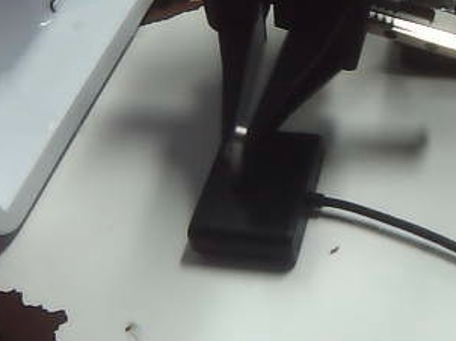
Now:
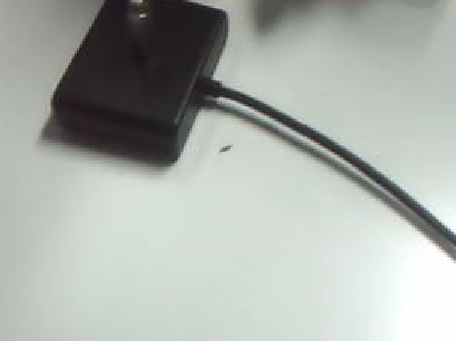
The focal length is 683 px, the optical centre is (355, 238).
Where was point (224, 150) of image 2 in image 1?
[333, 251]
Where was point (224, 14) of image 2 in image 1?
[318, 137]
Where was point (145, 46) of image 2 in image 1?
[257, 174]
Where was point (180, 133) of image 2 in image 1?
[294, 242]
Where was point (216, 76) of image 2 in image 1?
[318, 189]
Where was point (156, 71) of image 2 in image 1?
[268, 194]
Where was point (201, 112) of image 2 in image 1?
[310, 222]
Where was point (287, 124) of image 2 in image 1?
[385, 221]
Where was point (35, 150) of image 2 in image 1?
[178, 275]
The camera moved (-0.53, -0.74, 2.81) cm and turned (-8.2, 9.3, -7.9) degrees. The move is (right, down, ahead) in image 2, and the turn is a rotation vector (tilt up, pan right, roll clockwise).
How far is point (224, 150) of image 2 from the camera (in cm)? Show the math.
Same point in image 1: (333, 251)
Lens distortion: small
With the camera's turn undone = (333, 251) rotated by (8.2, -9.3, 7.9) degrees = (225, 141)
Parallax in y = 141 - 150 = -9 px, too small to triangulate
Depth by eye: about 29.0 cm
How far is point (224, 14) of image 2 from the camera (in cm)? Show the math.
Same point in image 1: (318, 137)
Lens distortion: small
With the camera's turn undone = (318, 137) rotated by (8.2, -9.3, 7.9) degrees = (224, 19)
Parallax in y = 19 - 14 = 5 px, too small to triangulate
Depth by eye: about 29.7 cm
